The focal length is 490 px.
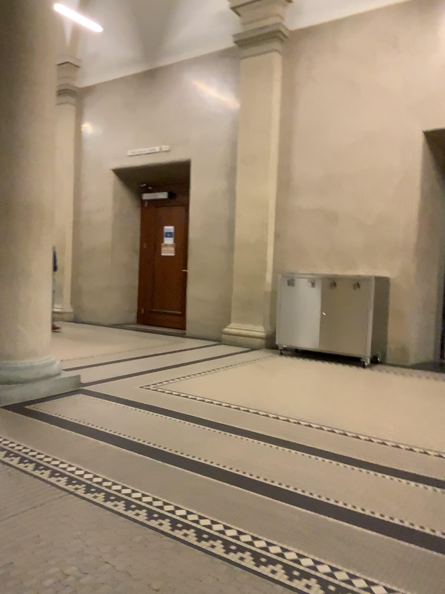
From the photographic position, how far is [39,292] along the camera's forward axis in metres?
3.77

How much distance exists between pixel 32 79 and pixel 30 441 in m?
2.55

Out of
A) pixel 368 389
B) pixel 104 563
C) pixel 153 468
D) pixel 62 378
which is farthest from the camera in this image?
pixel 368 389

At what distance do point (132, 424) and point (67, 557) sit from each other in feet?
4.69

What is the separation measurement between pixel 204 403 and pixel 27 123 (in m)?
2.42

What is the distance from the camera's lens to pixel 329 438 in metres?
3.03

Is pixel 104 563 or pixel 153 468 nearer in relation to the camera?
pixel 104 563

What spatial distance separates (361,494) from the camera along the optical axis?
7.39ft

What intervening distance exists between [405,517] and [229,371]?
282cm

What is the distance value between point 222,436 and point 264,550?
121 centimetres

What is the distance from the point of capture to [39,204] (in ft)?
12.2

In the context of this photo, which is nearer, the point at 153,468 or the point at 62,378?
the point at 153,468

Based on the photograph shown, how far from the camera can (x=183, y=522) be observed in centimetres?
192

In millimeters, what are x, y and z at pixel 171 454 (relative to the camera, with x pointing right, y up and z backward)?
(-265, -869, -2617)

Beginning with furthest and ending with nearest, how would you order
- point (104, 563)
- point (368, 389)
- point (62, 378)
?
point (368, 389) > point (62, 378) > point (104, 563)

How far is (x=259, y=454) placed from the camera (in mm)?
2686

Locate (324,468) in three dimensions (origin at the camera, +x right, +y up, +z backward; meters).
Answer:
(0.53, -0.91, -2.53)

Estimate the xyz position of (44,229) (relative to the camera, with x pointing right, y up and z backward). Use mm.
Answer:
(-1345, 460, -3746)

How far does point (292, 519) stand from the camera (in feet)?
6.56

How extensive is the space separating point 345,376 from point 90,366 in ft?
8.05

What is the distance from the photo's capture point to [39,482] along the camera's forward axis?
2209mm

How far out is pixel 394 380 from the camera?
185 inches
